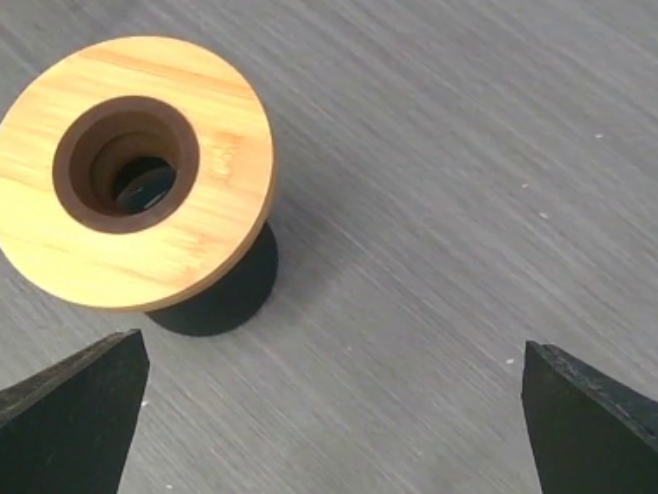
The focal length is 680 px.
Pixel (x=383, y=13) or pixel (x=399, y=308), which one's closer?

pixel (x=399, y=308)

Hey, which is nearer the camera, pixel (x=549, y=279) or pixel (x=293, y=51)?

pixel (x=549, y=279)

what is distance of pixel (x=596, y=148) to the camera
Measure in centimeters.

42.0

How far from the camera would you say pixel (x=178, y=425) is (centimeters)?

38.7

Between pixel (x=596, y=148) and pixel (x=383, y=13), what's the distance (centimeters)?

16.5

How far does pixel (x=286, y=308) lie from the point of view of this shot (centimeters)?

40.3

